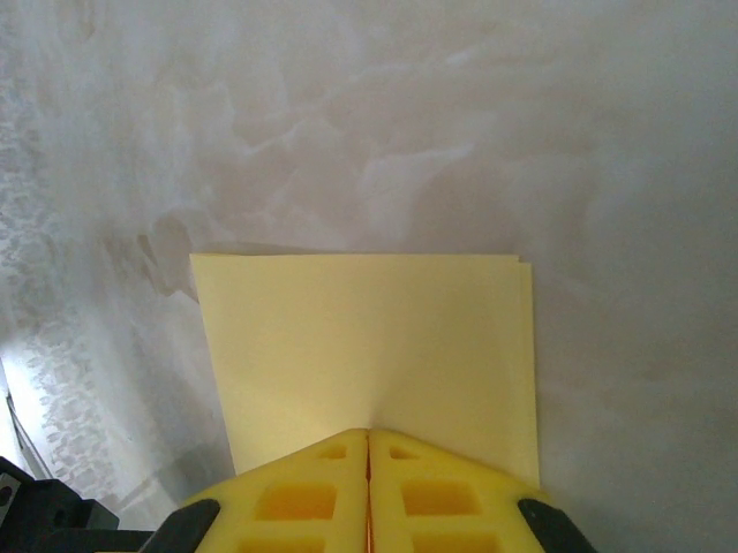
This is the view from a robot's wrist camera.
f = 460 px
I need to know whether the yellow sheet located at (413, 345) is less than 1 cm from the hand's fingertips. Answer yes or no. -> No.
